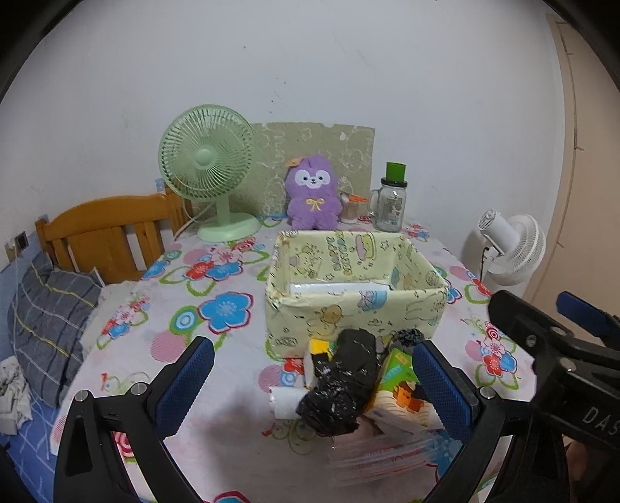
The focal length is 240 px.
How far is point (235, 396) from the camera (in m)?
0.220
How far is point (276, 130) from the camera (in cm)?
58.4
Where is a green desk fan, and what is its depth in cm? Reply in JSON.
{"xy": [207, 145], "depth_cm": 38.8}
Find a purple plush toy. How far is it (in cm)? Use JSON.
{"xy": [310, 184], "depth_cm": 57.5}
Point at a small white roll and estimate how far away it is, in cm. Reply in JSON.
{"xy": [285, 400], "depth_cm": 20.1}
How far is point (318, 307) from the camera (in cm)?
21.7
